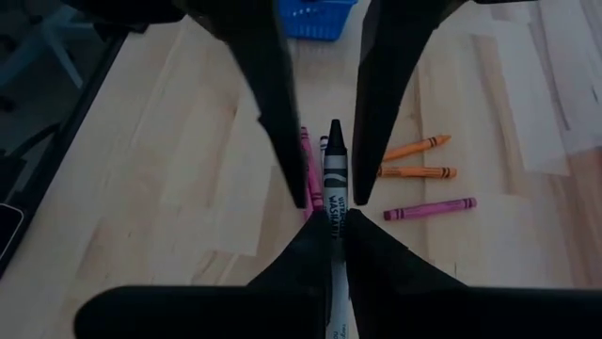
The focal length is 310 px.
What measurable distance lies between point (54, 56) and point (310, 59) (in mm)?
1629

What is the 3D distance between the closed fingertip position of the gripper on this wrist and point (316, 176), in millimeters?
164

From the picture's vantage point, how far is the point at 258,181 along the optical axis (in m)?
0.274

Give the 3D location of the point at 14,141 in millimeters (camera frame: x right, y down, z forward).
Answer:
(-244, -25, 256)

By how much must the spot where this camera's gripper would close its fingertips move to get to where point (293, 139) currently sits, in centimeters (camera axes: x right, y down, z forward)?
(-1.4, -2.9, -0.9)

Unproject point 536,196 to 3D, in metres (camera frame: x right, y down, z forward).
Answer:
(0.207, 0.022, 0.269)

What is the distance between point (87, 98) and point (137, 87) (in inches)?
2.02

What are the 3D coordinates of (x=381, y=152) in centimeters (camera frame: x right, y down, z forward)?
(2.6, -0.6, 10.1)

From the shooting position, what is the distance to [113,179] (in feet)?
0.897

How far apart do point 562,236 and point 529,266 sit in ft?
0.141

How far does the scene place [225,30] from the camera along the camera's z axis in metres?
0.089

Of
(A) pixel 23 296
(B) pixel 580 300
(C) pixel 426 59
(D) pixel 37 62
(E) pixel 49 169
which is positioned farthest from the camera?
(D) pixel 37 62

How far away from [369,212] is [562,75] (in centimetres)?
27.4

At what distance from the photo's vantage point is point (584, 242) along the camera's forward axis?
0.251m

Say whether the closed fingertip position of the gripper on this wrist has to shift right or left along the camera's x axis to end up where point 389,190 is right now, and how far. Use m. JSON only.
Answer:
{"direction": "right", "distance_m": 0.066}

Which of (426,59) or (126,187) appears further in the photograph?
(426,59)

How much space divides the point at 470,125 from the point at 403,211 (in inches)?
4.82

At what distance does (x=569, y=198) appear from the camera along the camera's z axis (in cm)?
26.8

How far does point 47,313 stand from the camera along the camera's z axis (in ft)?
0.741

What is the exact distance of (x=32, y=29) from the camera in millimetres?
1292

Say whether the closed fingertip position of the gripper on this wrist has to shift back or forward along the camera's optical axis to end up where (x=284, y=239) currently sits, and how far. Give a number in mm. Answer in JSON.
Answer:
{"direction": "forward", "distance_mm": 142}

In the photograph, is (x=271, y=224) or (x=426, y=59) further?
(x=426, y=59)

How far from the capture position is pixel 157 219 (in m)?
0.258

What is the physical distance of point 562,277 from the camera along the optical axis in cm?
23.9

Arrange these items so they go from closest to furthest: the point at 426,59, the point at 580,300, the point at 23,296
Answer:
1. the point at 580,300
2. the point at 23,296
3. the point at 426,59

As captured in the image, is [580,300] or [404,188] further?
[404,188]

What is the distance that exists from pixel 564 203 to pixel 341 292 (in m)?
0.275
